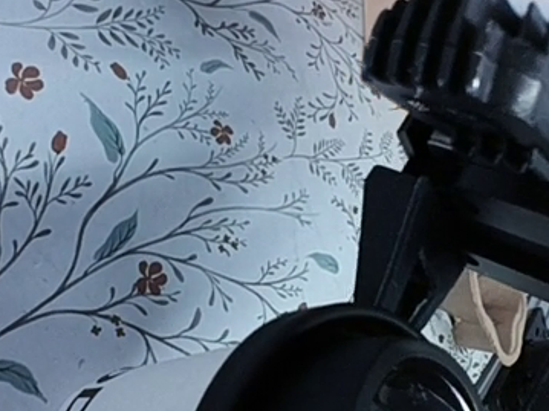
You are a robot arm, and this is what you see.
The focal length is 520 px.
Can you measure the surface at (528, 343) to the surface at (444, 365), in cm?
43.9 cm
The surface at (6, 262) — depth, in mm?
167 mm
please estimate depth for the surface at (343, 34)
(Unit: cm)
38.4 cm
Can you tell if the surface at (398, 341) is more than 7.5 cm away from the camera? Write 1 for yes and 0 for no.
1
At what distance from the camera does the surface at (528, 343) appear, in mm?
476 mm
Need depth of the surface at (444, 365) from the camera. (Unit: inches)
4.3 in
